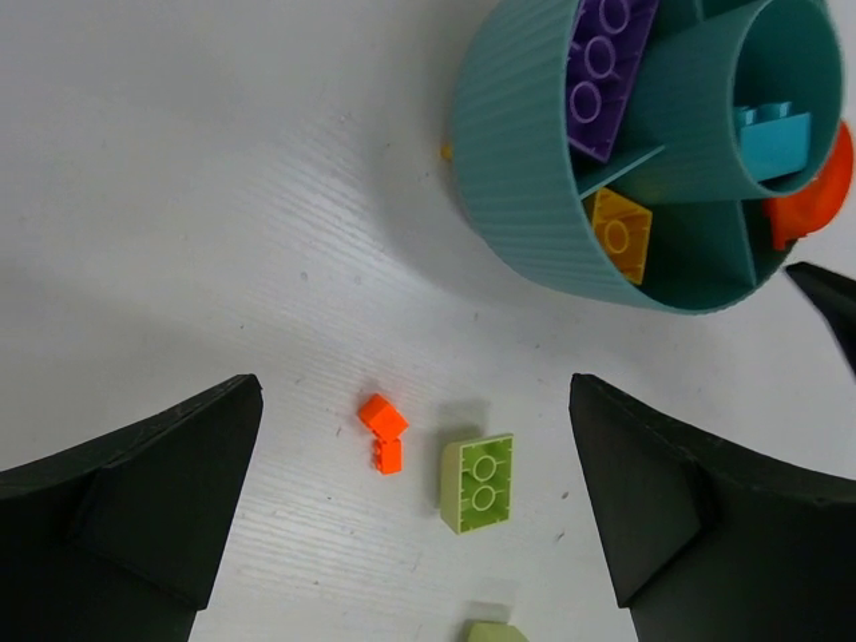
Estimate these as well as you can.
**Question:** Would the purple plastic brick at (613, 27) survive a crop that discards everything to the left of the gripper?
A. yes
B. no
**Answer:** A

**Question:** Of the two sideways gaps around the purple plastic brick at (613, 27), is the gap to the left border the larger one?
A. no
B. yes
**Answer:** B

